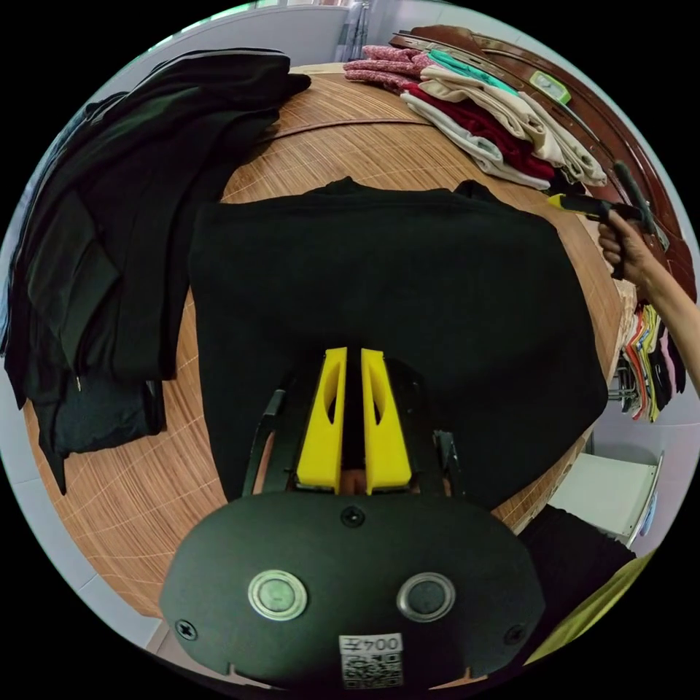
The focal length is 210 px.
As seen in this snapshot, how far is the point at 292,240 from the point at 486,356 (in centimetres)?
18.3

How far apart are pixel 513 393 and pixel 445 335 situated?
0.088 metres

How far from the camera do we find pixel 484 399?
0.148 m

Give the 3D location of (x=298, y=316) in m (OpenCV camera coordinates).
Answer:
(-0.039, -0.030, 0.144)

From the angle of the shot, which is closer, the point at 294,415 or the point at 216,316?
the point at 294,415

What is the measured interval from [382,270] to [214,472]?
21.4cm

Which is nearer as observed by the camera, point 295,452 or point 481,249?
point 295,452

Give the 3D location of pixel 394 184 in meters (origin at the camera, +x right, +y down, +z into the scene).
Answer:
(0.048, -0.198, 0.183)

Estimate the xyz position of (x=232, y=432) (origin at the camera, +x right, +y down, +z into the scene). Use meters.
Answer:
(-0.088, 0.054, 0.131)

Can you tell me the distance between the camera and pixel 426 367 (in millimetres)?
154

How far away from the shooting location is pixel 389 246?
14.9 cm

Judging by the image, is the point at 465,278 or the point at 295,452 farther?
the point at 465,278

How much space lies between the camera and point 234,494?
0.127 m

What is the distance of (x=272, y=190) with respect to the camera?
0.164m

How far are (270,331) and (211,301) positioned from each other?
0.056 meters

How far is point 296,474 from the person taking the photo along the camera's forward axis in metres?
0.063

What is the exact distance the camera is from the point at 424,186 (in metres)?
0.189

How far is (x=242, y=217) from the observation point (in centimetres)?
13.9

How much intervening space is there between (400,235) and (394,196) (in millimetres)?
48

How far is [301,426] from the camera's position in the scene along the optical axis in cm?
7.7

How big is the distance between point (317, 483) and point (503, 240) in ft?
0.858
